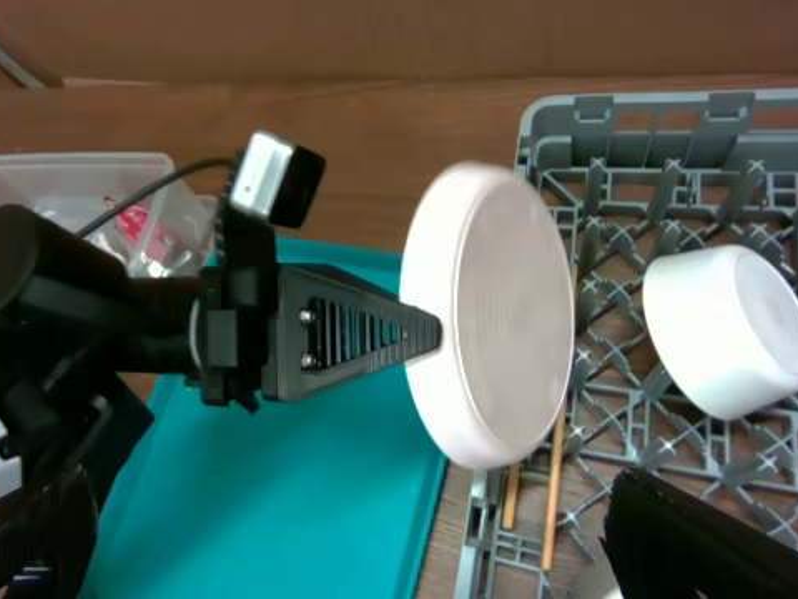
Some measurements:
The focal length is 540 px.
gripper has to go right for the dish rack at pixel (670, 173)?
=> yep
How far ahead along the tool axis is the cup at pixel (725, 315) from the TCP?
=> 22.2 cm
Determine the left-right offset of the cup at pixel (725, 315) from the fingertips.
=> 22.8 cm right
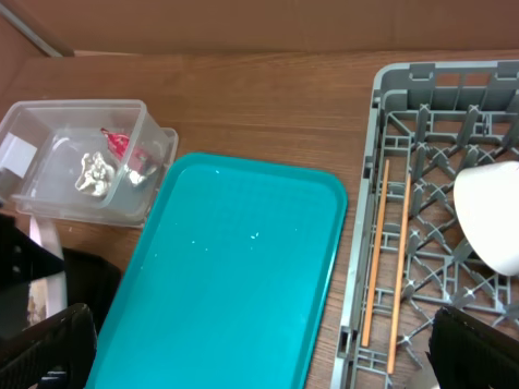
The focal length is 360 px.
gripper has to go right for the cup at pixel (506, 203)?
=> yep
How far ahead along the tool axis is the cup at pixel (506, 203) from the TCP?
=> 22.5 cm
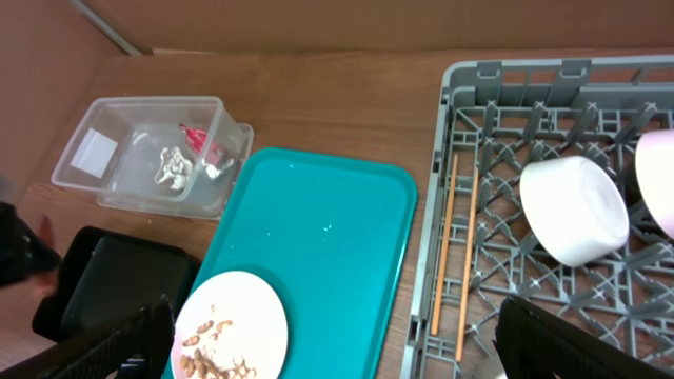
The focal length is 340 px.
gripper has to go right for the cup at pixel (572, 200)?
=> yep
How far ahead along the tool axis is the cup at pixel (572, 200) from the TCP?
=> 22.2 cm
